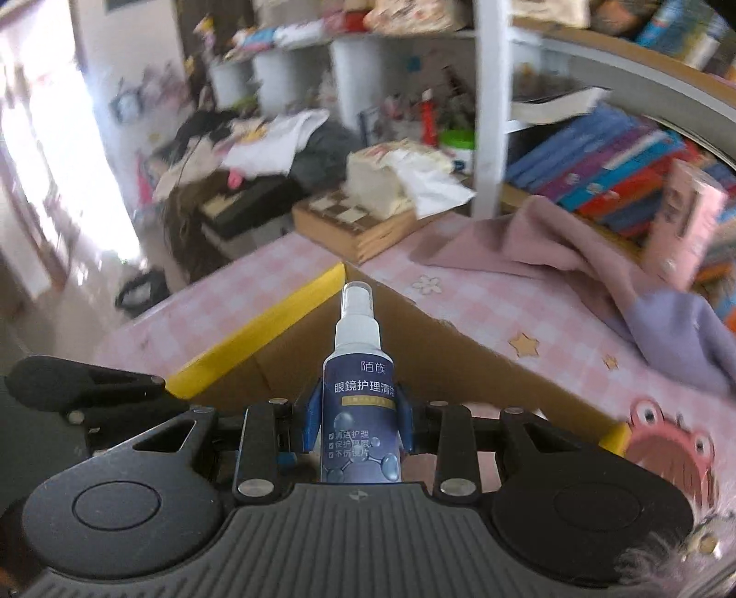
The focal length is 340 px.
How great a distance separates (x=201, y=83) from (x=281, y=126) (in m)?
1.741

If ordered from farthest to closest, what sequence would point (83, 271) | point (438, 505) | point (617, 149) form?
point (83, 271)
point (617, 149)
point (438, 505)

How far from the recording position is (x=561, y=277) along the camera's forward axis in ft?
1.333

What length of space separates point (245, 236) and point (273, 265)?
0.266 meters

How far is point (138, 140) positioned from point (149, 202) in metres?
0.480

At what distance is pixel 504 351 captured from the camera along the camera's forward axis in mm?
332

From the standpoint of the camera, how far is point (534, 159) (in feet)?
1.510

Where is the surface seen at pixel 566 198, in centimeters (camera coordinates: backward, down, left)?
(-44.9, -17.1, -33.0)

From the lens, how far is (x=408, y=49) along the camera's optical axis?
2.285 ft

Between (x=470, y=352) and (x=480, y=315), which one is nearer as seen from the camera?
(x=470, y=352)

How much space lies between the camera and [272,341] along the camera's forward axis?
9.59 inches

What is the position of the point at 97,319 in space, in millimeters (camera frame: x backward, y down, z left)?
(-1595, 73, 1529)

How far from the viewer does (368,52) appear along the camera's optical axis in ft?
2.120

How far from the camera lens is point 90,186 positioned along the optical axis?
5.921ft

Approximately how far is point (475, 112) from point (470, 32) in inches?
8.44

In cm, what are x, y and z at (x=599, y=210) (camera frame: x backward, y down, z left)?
(-41.1, -14.6, -36.7)

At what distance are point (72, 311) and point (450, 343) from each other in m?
2.422

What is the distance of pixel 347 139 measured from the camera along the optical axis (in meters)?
0.625

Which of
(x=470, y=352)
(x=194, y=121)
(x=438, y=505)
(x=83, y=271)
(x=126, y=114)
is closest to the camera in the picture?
(x=438, y=505)

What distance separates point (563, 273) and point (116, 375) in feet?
1.593

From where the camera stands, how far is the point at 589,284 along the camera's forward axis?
357mm

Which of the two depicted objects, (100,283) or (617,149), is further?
(100,283)

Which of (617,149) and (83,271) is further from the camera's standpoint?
(83,271)
